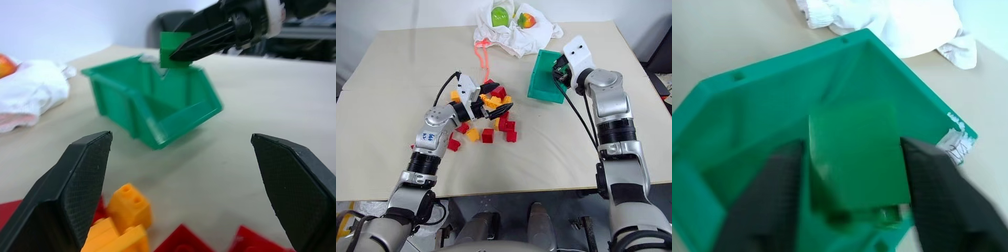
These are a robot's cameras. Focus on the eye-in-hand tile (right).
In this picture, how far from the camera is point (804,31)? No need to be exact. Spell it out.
three hundred twenty millimetres
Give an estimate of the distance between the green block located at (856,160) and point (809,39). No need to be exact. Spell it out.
two hundred fifty-six millimetres
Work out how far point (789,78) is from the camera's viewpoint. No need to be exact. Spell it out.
one hundred sixty-eight millimetres
